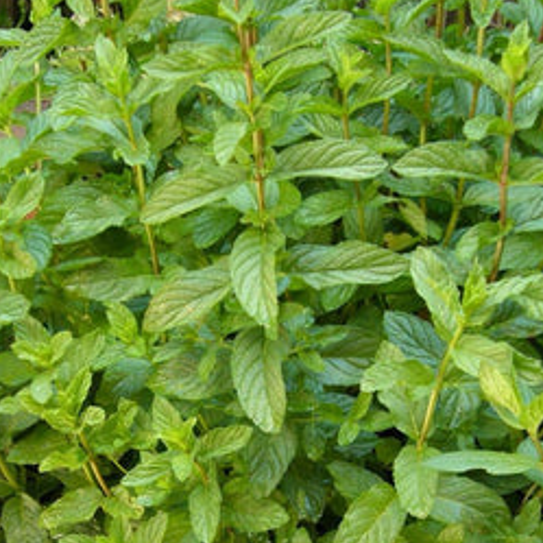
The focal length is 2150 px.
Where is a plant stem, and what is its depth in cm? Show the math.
Position in the image: (504, 184)
Edges: (491, 282), (513, 83)
Size in pixels = √((513 - 491)² + (282 - 83)²) = 200 px
True size ≈ 10.8 cm
Distance = focal length · true size / size in pixels = 2150 · 10.8 / 200 = 116.1 cm
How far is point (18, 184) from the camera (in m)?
1.188
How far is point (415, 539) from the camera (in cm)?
115.7
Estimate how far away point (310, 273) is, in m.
1.138
